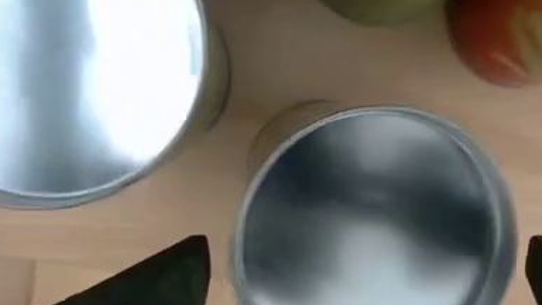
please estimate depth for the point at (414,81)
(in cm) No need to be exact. Roughly 20 centimeters.
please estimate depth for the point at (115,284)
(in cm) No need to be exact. Roughly 8 centimeters.
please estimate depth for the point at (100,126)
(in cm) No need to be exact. Roughly 11 centimeters.
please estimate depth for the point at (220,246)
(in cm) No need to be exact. Roughly 21 centimeters.
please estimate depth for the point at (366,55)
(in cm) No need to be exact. Roughly 20 centimeters.
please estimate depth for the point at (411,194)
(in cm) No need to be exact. Roughly 12 centimeters.
